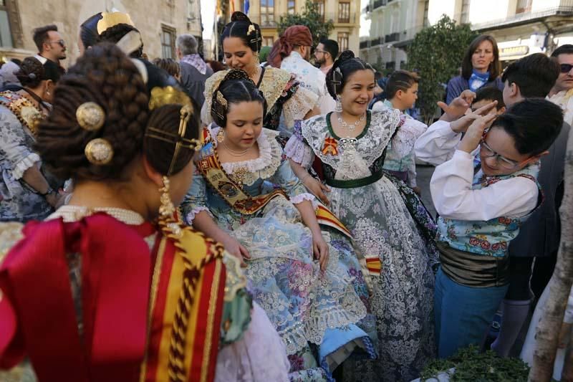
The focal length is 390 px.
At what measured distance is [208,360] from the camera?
3.36ft

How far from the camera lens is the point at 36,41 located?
4668 millimetres

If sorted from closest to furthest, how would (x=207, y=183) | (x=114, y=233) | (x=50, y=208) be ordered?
(x=114, y=233), (x=207, y=183), (x=50, y=208)

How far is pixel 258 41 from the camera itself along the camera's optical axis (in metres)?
3.38

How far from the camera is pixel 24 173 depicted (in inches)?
115

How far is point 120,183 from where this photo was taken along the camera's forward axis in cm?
104

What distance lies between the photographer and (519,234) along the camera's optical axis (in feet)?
7.85

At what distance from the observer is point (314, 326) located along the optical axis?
77.4 inches

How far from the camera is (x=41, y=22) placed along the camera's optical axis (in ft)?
32.4

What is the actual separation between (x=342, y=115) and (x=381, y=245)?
0.96 m

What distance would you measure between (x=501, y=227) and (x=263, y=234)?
1247 millimetres

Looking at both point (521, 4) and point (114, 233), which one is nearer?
point (114, 233)

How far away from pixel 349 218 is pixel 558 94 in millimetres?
2556

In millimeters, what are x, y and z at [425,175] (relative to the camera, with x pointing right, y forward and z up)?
(2840, 7902, 323)

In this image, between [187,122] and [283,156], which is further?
[283,156]

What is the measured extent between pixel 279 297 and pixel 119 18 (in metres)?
2.15

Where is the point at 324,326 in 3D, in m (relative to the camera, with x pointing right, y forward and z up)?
(0.20, 1.96, -0.69)

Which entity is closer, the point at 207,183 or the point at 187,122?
the point at 187,122

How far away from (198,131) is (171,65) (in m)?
3.44

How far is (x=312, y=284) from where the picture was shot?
2033mm

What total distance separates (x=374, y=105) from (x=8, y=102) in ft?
11.7

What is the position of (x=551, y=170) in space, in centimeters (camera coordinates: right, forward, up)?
(172, 251, 14)

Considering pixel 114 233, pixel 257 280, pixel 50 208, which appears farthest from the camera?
pixel 50 208
